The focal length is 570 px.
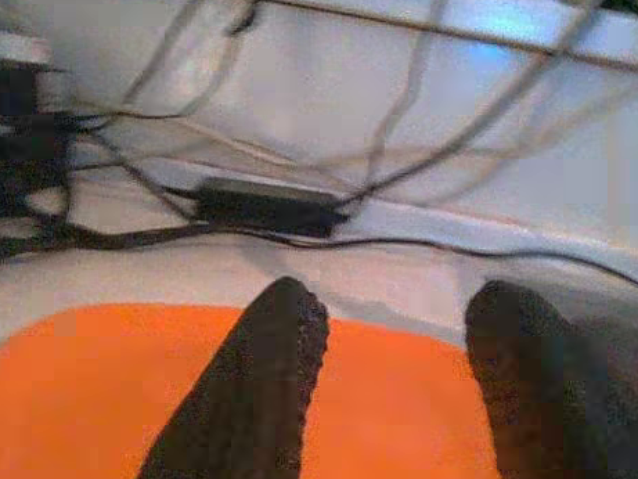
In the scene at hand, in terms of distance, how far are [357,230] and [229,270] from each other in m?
0.166

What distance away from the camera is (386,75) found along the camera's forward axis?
50.7cm

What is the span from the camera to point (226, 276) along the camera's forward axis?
400 millimetres

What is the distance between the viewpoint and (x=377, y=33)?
500 millimetres

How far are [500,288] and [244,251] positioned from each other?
1.207 ft

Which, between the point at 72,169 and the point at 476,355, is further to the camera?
the point at 72,169

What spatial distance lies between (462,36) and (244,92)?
0.202 meters

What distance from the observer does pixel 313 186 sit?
1.761 feet

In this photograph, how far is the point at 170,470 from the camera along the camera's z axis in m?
0.061

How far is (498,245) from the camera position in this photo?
53.3cm

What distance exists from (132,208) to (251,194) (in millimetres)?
102

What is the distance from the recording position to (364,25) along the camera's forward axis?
0.500 m

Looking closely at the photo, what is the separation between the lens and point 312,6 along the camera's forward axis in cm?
50.2

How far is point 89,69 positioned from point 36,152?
4.21 inches

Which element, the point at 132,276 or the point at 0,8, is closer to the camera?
the point at 132,276

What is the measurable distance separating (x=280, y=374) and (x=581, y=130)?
1.650ft

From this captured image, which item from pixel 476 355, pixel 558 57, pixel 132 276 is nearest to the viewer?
pixel 476 355

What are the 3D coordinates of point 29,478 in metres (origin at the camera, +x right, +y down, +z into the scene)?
(-0.093, 0.077, 0.179)

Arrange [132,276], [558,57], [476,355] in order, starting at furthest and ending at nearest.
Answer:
[558,57] > [132,276] > [476,355]

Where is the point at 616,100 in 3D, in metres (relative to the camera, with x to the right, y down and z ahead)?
(0.261, -0.122, 0.483)

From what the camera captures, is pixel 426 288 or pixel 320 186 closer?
pixel 426 288

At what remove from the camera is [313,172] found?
53.5 cm

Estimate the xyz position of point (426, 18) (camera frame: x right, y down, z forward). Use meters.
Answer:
(0.093, -0.189, 0.486)
